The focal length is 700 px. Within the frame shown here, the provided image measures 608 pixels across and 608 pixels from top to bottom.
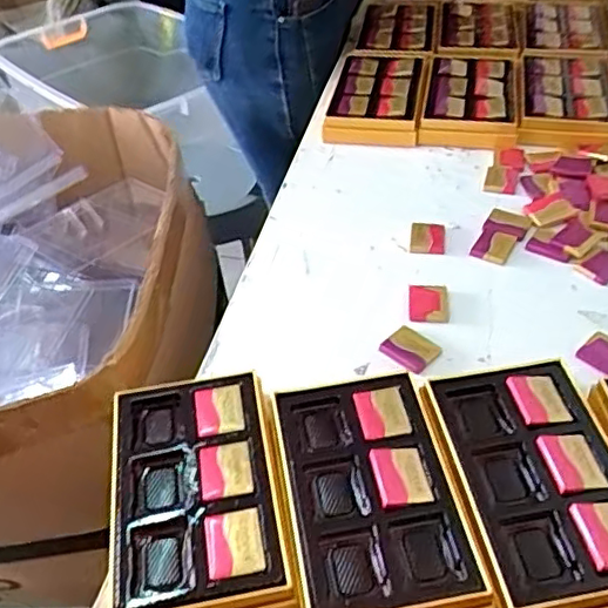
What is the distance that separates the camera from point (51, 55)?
2.335 meters

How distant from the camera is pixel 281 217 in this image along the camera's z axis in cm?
70.6

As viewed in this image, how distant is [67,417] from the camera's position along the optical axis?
57.6 cm

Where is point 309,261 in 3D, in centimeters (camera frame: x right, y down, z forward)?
(0.5, -4.0, 64.4)

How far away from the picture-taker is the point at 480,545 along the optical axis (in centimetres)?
40.7

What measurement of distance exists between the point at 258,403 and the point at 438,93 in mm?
474

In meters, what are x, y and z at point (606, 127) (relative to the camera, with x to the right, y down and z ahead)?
(0.325, -0.190, 0.744)

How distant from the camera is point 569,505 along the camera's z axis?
41.5 centimetres

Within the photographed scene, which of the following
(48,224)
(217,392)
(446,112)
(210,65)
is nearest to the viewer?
(217,392)

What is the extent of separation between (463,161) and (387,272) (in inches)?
7.78

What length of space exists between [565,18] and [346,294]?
59.5cm

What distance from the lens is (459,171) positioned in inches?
29.11

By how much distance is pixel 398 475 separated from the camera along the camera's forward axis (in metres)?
0.436

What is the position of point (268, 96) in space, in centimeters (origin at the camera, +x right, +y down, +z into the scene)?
(-4.9, -28.3, 94.7)

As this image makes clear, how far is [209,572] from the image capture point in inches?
15.82

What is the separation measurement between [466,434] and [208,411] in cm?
17.7

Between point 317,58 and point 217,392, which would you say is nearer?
point 217,392

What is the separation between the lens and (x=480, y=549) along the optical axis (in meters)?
0.405

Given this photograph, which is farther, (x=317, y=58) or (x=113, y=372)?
(x=317, y=58)

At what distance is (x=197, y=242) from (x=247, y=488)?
59.6cm

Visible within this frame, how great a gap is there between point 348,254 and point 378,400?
0.203 meters

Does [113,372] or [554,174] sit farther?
[554,174]

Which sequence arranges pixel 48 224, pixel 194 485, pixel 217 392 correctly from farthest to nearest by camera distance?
pixel 48 224 > pixel 217 392 > pixel 194 485
